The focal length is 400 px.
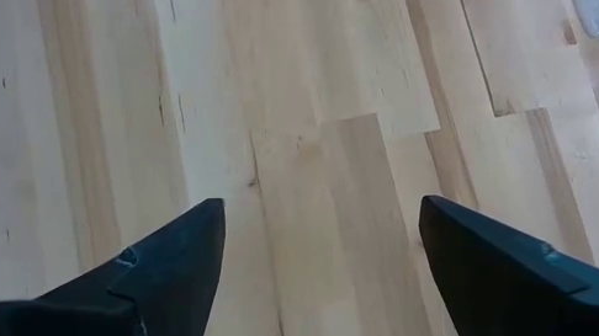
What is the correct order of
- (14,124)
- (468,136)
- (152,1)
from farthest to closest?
(468,136), (152,1), (14,124)

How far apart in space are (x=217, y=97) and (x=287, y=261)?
0.378 feet

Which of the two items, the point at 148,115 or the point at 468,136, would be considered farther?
the point at 468,136

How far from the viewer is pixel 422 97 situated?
11.18 inches

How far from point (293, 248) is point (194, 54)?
0.143m

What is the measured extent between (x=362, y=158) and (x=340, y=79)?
0.186 ft

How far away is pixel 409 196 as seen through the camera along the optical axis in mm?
273

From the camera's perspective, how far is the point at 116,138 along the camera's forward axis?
25.0 cm

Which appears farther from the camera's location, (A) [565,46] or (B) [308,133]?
(A) [565,46]

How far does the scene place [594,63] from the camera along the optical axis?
0.309 metres

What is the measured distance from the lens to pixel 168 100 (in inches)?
10.13

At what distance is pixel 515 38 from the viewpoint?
30.2cm

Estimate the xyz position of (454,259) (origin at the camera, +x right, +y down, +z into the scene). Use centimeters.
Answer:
(3.7, 2.2, 9.8)

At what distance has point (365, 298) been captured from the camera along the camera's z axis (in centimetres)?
26.0

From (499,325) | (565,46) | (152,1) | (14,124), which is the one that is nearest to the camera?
(499,325)

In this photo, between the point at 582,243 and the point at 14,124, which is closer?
the point at 14,124

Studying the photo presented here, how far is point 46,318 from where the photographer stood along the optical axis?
0.041m

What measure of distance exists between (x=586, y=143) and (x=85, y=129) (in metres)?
0.351

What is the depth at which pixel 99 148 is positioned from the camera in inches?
9.74

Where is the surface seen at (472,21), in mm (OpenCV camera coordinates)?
(131, -111, 298)

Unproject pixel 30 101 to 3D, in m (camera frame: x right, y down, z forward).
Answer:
(-0.168, -0.042, 0.245)

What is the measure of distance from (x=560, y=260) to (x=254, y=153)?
205mm

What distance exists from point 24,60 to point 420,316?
30.2 cm
